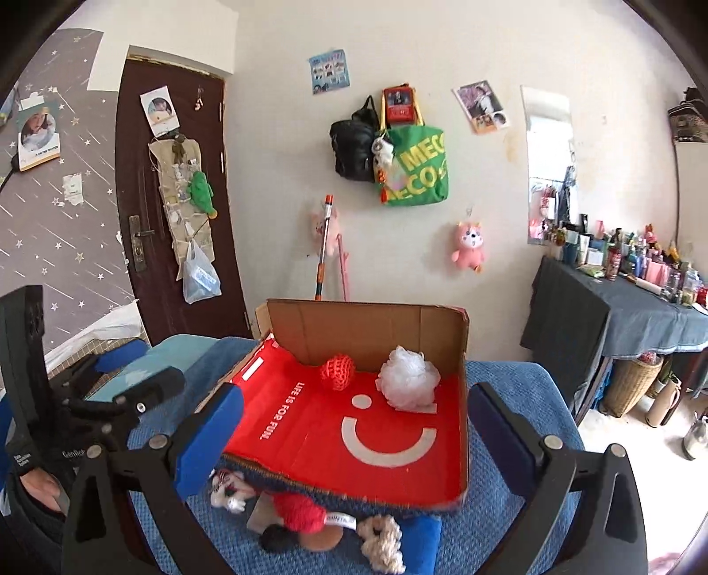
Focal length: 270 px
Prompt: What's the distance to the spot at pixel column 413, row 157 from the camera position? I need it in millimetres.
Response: Maybe 1027 millimetres.

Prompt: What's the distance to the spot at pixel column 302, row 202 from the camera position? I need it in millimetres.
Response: Maybe 1412 millimetres.

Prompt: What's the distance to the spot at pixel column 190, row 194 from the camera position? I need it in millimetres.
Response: Maybe 1158 millimetres.

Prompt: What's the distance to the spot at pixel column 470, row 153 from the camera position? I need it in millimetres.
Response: Maybe 1084 millimetres.

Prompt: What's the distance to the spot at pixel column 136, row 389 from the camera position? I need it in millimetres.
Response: Maybe 115 millimetres.

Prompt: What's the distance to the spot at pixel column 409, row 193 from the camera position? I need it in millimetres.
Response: Maybe 1124 millimetres.

